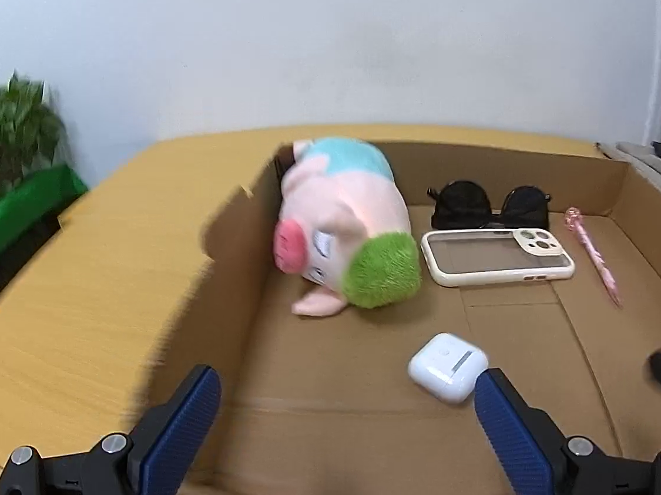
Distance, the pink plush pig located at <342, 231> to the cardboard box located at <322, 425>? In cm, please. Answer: approximately 13 centimetres
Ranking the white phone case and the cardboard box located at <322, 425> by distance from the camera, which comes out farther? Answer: the white phone case
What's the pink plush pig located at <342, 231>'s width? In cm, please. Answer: approximately 10 centimetres
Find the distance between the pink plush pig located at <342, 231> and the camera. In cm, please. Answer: approximately 25 centimetres
